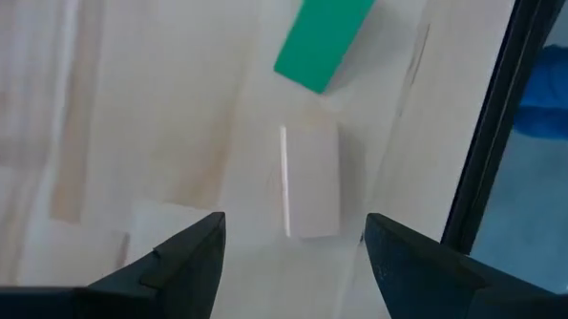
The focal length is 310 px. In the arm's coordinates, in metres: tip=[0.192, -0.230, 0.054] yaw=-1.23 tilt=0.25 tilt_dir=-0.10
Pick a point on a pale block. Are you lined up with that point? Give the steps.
Pale block: at (310, 181)
Where the gripper would land: (276, 189)
Offset right in the image ≈ 0.021 m
Offset up in the image ≈ 0.004 m
Image right, in the arm's axes = (cos(yaw), sin(yaw)) = (cos(-1.23), sin(-1.23)) = (0.334, -0.942)
Image up, in the arm's axes = (-sin(yaw), cos(yaw)) = (0.942, 0.334)
Move = offset right × image right + offset up × image up = 0.021 × (0.334, -0.942) + 0.004 × (0.942, 0.334) = (0.011, -0.018) m
Target = tip + move = (0.192, -0.230) + (0.011, -0.018) = (0.203, -0.248) m
Distance to move = √(0.011² + (-0.018)²) = 0.021 m
Lined up (within 0.02 m)? 0.021 ≥ 0.02, so no
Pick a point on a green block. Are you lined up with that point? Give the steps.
Green block: at (324, 43)
Where the gripper would land: (276, 189)
Offset right in the image ≈ 0.023 m
Offset up in the image ≈ 0.081 m
Image right, in the arm's axes = (cos(yaw), sin(yaw)) = (cos(-1.23), sin(-1.23)) = (0.334, -0.942)
Image up, in the arm's axes = (-sin(yaw), cos(yaw)) = (0.942, 0.334)
Move = offset right × image right + offset up × image up = 0.023 × (0.334, -0.942) + 0.081 × (0.942, 0.334) = (0.084, 0.005) m
Target = tip + move = (0.192, -0.230) + (0.084, 0.005) = (0.276, -0.225) m
Distance to move = √(0.084² + 0.005²) = 0.084 m
Lined up (within 0.02 m)? 0.084 ≥ 0.02, so no
